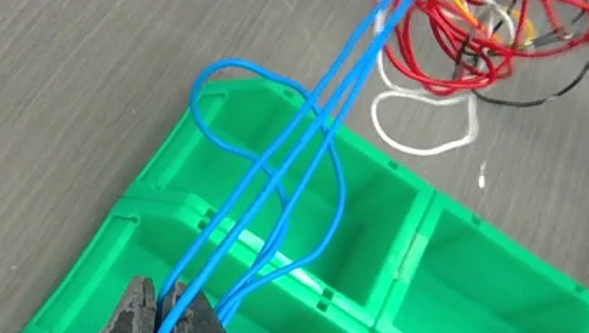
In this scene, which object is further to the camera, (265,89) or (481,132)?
(481,132)

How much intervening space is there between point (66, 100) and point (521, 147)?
42.1 cm

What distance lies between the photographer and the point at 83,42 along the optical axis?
48.9cm

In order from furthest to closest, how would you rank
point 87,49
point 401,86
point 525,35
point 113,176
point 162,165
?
point 525,35, point 401,86, point 87,49, point 113,176, point 162,165

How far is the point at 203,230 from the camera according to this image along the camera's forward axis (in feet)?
1.142

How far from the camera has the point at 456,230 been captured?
0.470m

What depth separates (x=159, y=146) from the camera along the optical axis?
478 mm

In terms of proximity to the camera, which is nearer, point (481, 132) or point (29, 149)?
point (29, 149)

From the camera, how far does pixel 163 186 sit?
411 mm

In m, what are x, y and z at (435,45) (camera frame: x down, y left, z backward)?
(-0.115, -0.130, -0.638)

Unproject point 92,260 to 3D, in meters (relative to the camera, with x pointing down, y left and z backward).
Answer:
(0.060, 0.129, -0.377)

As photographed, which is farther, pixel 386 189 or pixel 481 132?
pixel 481 132

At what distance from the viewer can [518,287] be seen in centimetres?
49.5

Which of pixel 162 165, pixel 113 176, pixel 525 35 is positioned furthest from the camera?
pixel 525 35

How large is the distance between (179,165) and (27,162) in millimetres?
115

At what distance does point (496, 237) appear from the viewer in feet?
1.529

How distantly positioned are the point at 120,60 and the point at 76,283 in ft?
0.672

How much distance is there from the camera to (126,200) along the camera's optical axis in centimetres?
39.8

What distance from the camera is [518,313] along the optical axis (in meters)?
0.520

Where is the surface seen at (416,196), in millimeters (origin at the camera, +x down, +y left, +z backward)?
(22, -82, -450)

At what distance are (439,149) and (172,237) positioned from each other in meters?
0.296

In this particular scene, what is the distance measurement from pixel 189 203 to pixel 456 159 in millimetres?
302

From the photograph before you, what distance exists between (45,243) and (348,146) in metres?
0.224
